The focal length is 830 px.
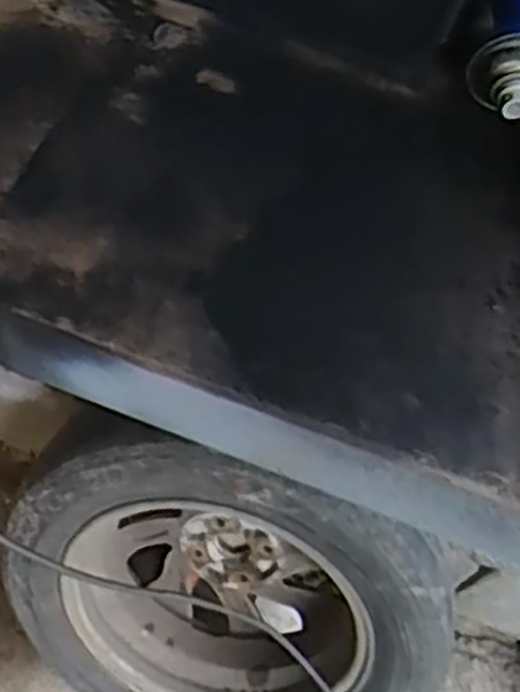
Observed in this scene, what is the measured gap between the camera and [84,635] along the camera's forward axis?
44.25 inches

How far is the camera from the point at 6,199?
1.493 feet

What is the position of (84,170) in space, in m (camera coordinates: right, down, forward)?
(-0.103, -0.103, 0.479)

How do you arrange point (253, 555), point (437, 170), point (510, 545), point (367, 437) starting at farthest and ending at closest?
1. point (253, 555)
2. point (437, 170)
3. point (510, 545)
4. point (367, 437)

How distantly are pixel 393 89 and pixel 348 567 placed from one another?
21.33 inches

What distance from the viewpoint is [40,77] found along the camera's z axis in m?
0.512

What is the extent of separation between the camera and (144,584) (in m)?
1.232

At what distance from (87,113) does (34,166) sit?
0.055 meters

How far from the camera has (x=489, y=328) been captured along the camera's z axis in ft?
1.571

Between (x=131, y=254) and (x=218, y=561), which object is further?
(x=218, y=561)

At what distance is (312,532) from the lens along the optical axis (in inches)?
35.94

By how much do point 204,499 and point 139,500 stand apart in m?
0.085

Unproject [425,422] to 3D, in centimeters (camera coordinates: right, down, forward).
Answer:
(8.4, 3.9, 43.7)

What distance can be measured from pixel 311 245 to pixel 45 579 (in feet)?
2.453

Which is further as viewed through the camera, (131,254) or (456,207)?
(456,207)

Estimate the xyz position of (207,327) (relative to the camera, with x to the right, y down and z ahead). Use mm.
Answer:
(-28, -10, 446)

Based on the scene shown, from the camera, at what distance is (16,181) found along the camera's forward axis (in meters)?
0.463

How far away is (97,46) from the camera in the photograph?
1.767 feet

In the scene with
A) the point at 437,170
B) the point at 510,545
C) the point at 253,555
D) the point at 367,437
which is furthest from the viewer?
the point at 253,555

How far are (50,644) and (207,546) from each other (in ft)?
0.796

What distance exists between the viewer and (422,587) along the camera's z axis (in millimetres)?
936

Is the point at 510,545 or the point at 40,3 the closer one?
the point at 510,545

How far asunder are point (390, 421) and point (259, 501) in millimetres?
486
